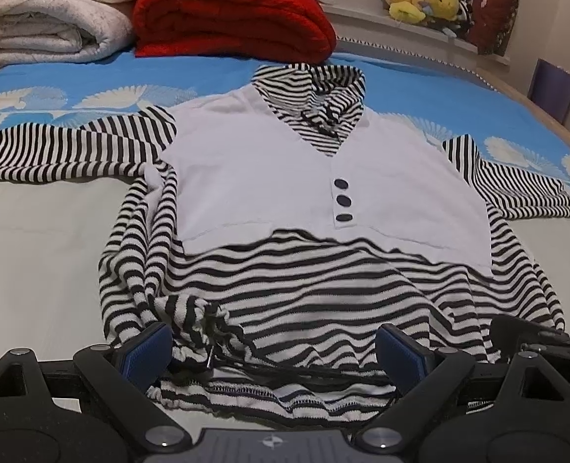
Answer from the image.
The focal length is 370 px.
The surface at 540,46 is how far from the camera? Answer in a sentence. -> I'd estimate 129.7 centimetres.
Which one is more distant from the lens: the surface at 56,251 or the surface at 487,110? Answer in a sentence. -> The more distant is the surface at 487,110.
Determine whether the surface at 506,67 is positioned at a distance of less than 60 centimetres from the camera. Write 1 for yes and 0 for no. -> 0
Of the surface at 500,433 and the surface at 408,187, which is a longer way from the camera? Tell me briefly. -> Probably the surface at 408,187.
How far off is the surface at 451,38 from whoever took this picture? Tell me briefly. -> Roughly 139.1 centimetres.
